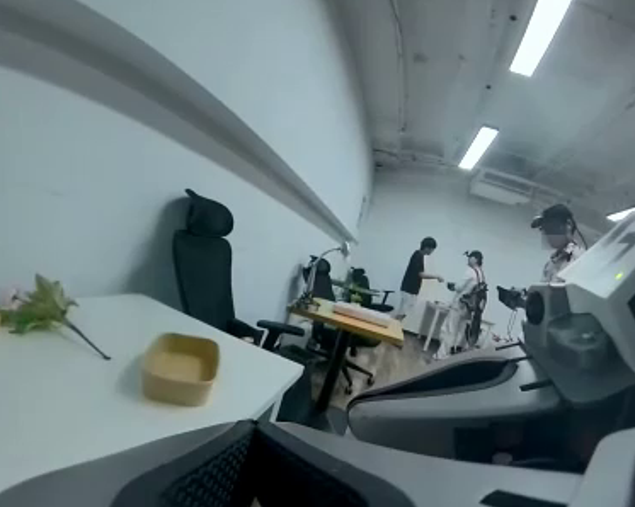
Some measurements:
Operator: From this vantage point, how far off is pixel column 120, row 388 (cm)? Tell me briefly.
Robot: About 26.2cm from the camera.
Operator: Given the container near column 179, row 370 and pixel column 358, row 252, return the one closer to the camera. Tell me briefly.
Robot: It looks like the container near column 179, row 370 is nearer.
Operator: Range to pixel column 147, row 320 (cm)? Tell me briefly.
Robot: 53.5cm from the camera.
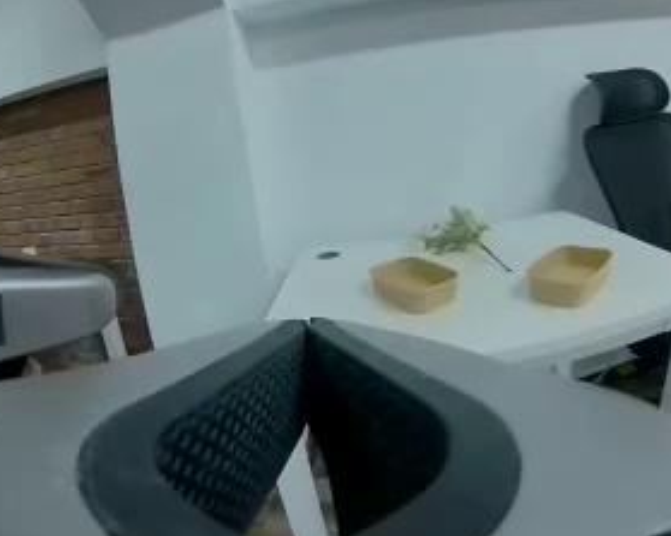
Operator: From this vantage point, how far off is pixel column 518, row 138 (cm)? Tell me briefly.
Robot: About 103.4cm from the camera.
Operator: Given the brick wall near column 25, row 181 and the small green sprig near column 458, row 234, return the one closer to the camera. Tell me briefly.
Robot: It looks like the small green sprig is nearer.
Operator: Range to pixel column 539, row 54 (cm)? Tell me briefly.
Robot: 93.4cm from the camera.
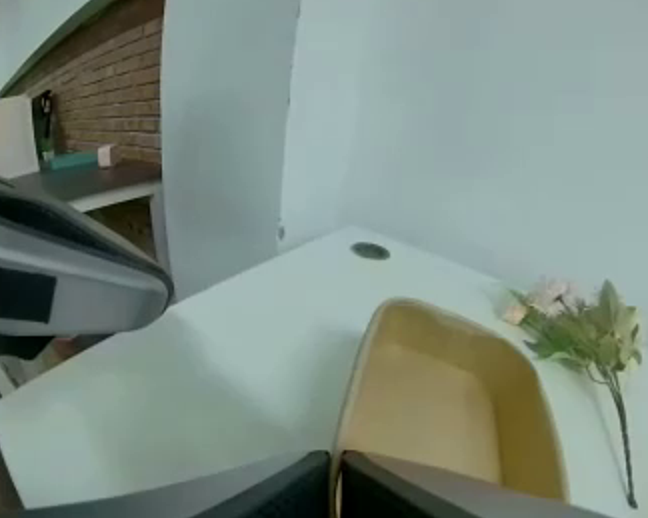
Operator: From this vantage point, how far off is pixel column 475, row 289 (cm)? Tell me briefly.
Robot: About 43.9cm from the camera.
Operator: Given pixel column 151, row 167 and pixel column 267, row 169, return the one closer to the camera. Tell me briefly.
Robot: It looks like pixel column 267, row 169 is nearer.
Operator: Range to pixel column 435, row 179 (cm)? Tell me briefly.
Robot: 56.7cm from the camera.
